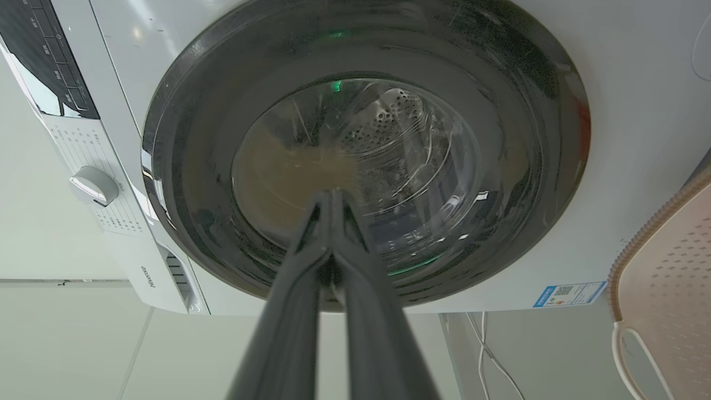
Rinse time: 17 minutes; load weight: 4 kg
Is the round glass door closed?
Yes, it's closed.
Looking at this photo, what's the depth of the surface at (411,50)? Report lengths in cm. A rough figure will do.
30 centimetres
which is nearer, the surface at (681,38) or the surface at (195,94)
the surface at (195,94)
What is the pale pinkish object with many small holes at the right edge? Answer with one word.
Basket
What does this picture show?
A dark gripper points at the round, closed glass door of a white appliance, seen sideways, with a perforated pinkish item at the right.
I'd like the distance from the camera to the surface at (132,36). Report lengths in cm. A rough figure will do.
30 centimetres
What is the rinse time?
17 minutes
